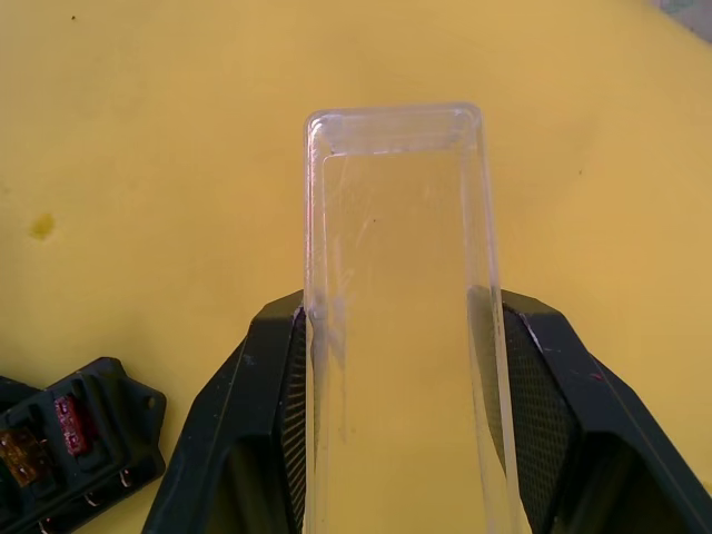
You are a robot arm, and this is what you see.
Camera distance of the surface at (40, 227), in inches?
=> roughly 7.5 in
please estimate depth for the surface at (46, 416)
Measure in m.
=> roughly 0.145 m
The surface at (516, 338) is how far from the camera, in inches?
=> roughly 3.0 in
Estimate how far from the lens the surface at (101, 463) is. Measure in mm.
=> roughly 140 mm
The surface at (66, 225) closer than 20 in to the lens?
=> yes
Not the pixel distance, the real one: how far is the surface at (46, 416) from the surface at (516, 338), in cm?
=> roughly 15.4 cm
